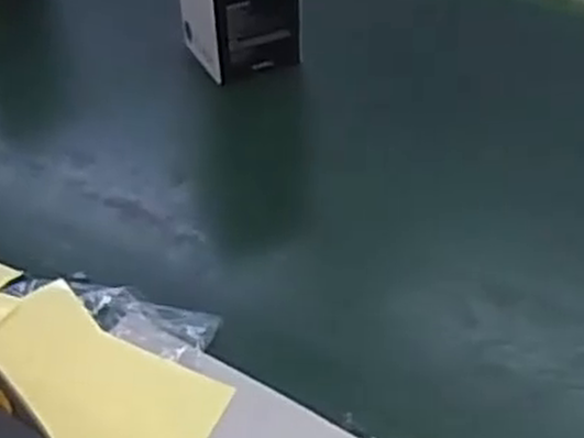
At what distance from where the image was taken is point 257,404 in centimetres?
45.8

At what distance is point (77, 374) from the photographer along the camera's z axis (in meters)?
0.459

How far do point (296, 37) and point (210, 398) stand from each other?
35.3 cm

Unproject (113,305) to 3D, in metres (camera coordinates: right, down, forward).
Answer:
(-0.102, 0.050, 0.501)

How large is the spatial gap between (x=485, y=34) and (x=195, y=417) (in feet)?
1.413

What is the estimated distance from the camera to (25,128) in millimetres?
867

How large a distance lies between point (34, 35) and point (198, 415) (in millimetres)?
533

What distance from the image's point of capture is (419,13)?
727 mm

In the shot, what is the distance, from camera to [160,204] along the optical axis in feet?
1.978

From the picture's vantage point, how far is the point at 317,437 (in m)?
0.444

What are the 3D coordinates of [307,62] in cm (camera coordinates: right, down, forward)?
(1.2, -12.8, 73.1)

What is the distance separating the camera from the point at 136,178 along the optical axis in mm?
629

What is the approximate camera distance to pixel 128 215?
1.934 ft

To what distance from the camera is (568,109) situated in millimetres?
751

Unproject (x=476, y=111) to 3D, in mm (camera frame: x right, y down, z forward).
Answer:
(155, -89, 746)
